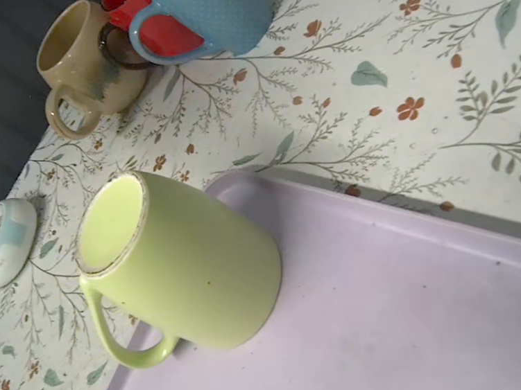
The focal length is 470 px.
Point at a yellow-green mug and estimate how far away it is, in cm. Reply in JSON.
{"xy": [176, 258], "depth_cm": 23.7}
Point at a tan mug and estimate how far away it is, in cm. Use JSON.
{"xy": [89, 64], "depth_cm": 45.1}
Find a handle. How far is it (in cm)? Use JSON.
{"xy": [134, 359], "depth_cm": 30.1}
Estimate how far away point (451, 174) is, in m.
0.26
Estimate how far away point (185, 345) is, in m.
0.32
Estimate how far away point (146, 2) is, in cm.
40.7
